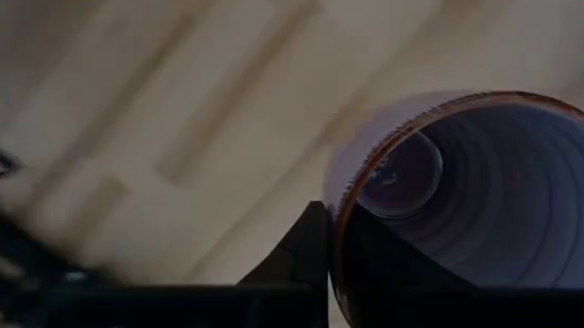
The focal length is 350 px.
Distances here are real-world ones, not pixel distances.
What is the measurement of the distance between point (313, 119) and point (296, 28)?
7.7cm

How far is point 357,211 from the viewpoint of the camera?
0.096 metres

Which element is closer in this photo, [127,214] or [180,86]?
[180,86]

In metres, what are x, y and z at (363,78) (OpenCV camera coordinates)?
(0.061, -0.073, 0.289)

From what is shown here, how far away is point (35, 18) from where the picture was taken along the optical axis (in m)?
0.290

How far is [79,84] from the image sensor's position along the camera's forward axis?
0.302m

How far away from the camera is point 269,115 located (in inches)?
11.84

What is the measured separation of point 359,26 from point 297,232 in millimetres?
242

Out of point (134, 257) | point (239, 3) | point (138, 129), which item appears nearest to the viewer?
point (239, 3)

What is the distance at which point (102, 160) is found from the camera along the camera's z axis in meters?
0.317

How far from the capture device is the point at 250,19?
28.3 cm

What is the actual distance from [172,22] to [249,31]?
0.064m

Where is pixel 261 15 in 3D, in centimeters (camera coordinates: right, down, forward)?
(-2.4, -12.1, 28.2)

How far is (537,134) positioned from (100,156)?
1.073 ft

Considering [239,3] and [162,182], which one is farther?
[162,182]

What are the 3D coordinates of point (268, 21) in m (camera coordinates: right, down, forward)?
(-0.019, -0.116, 0.282)

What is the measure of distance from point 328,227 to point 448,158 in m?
0.094

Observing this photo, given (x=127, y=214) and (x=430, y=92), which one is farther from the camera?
(x=127, y=214)

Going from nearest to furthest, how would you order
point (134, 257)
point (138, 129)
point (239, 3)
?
point (239, 3) < point (138, 129) < point (134, 257)

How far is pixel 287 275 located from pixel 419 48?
0.270 m

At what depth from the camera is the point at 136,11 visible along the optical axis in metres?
0.285

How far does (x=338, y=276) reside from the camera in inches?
3.56

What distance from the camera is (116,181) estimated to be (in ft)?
1.055
